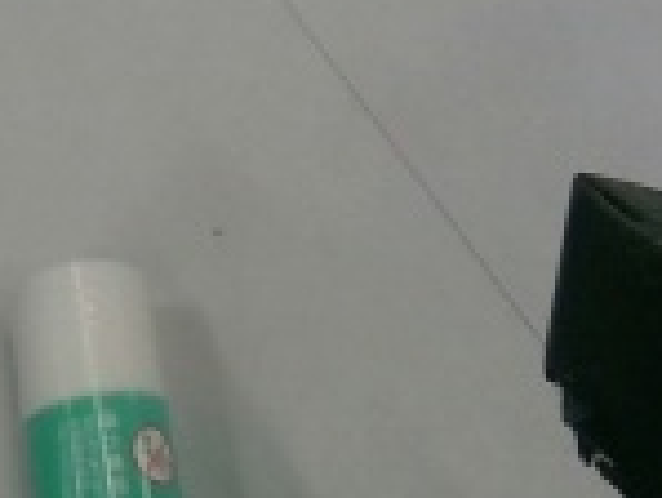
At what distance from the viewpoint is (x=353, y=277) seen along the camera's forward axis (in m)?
0.199

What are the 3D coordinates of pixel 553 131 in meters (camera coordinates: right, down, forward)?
(0.046, -0.026, 0.218)

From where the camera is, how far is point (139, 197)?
203 millimetres

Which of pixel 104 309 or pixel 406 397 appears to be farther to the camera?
pixel 406 397

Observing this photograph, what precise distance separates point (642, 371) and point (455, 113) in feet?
0.431

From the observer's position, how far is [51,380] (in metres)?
0.157

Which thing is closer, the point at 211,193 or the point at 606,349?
the point at 606,349

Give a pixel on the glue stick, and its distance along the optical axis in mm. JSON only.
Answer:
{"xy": [104, 486], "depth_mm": 150}

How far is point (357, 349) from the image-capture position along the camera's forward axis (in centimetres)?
19.2

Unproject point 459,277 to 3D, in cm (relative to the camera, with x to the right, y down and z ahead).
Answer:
(2.4, 0.5, 20.1)

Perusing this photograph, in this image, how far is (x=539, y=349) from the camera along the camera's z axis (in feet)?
0.643

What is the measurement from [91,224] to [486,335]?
82 millimetres

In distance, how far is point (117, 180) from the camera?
8.05 inches

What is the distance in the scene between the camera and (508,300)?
20.0 centimetres

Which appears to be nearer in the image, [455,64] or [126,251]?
[126,251]

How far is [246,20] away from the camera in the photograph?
8.91 inches
